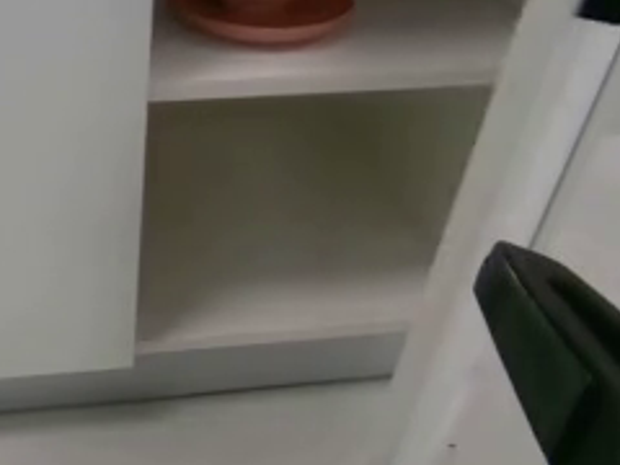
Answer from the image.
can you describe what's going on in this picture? it's a close view into a white cabinet, with a reddish dish partly visible on the upper shelf and nothing on the shelf below. a plain white panel covers the left side, and a dark gripper finger pokes in from the right.
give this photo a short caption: a white cabinet with an empty lower shelf
Are the camera and the point at (x=96, y=362) less than 80 inches apart? Yes.
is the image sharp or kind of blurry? kind of blurry and soft
